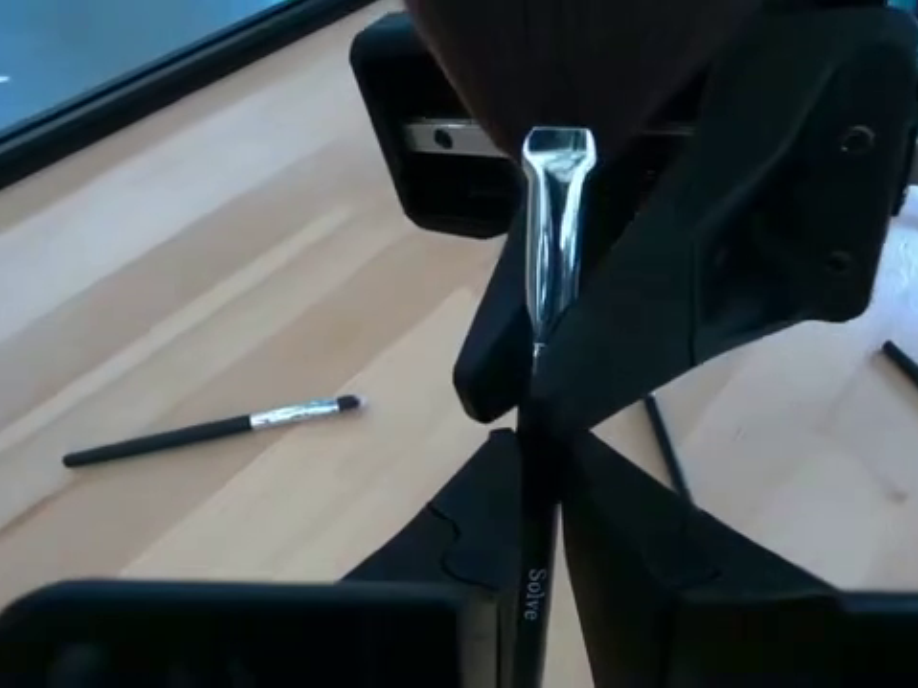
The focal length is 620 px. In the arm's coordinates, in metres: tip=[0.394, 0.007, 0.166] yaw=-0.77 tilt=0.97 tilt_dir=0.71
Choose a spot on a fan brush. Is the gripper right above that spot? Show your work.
Fan brush: pixel (543, 286)
Spot straight below the gripper: (520, 457)
Offset right in the image ≈ -0.001 m
Offset up in the image ≈ 0.016 m
Image right, in the arm's axes = (cos(yaw), sin(yaw)) = (cos(-0.77), sin(-0.77)) = (0.718, -0.696)
Image up, in the arm's axes = (-sin(yaw), cos(yaw)) = (0.696, 0.718)
Move = offset right × image right + offset up × image up = -0.001 × (0.718, -0.696) + 0.016 × (0.696, 0.718) = (0.010, 0.012) m
New position = tip + move = (0.394, 0.007) + (0.010, 0.012) = (0.404, 0.019) m
Length of the move = √(0.010² + 0.012²) = 0.016 m
Lined up (within 0.02 m)? 0.016 < 0.02, so yes
